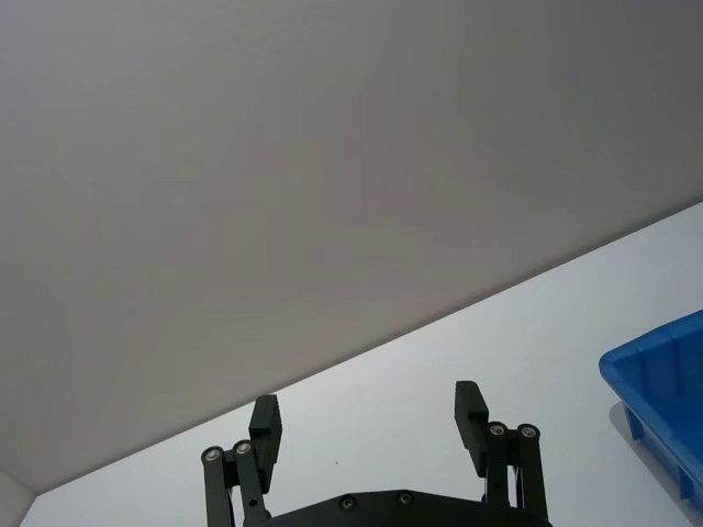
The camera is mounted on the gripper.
Question: Where along the depth axis is the spot at pixel x=569, y=156, counting from the camera?
Answer: 44.6 cm.

Question: Would you say the spot at pixel x=658, y=428 or the spot at pixel x=434, y=363 is farther from the camera?
Answer: The spot at pixel x=434, y=363.

Question: How far off is the spot at pixel x=434, y=363 from the spot at pixel x=446, y=472?
Answer: 12.0 cm.

Question: Can you tell me which is farther away, the spot at pixel x=446, y=472 or the spot at pixel x=500, y=372?
Answer: The spot at pixel x=500, y=372.

